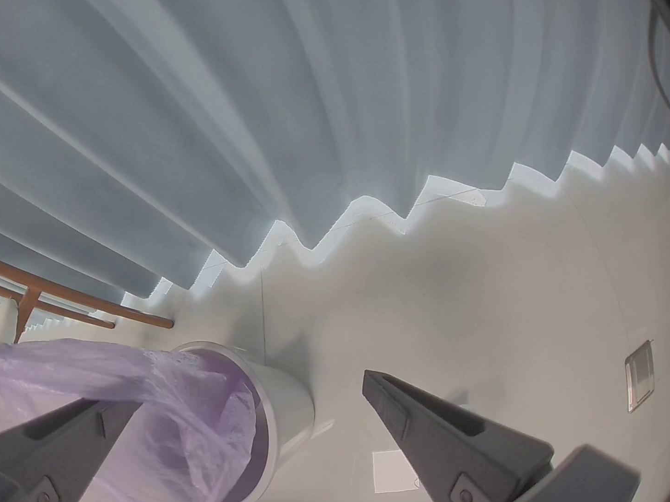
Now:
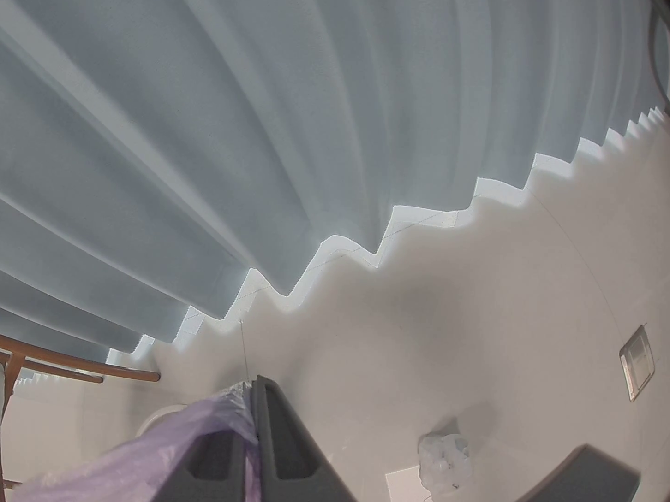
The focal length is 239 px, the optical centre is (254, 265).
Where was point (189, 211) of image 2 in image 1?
[224, 153]
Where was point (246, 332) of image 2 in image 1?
[265, 284]
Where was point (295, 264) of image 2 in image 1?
[323, 220]
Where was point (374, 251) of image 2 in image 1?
[404, 216]
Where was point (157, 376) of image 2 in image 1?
[170, 323]
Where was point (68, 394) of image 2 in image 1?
[78, 338]
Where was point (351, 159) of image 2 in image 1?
[397, 116]
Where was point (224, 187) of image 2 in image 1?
[267, 126]
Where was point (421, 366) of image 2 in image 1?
[437, 336]
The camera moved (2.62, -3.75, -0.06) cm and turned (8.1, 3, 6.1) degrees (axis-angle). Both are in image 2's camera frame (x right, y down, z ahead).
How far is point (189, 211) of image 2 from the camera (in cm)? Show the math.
Match in image 1: (224, 153)
Lens distortion: too large to triangulate
Depth: about 42.9 cm
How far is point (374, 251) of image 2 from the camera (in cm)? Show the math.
Match in image 1: (404, 216)
Lens distortion: too large to triangulate
Depth: about 47.5 cm
